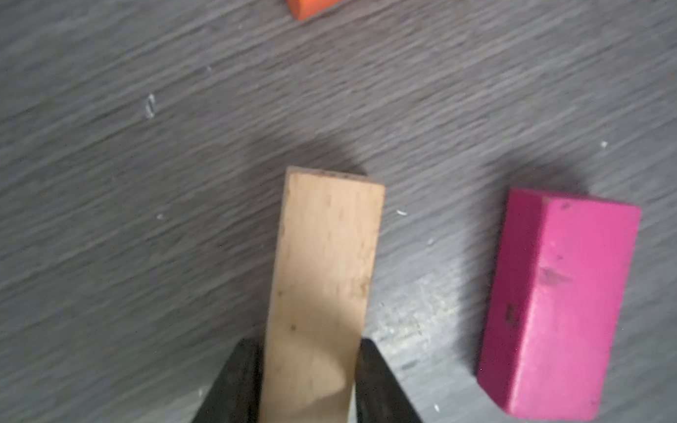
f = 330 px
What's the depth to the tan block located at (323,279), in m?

0.083

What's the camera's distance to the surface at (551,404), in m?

0.106

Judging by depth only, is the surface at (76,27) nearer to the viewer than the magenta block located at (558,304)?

Yes.

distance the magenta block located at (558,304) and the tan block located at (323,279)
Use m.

0.064

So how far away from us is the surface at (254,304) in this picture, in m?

0.097

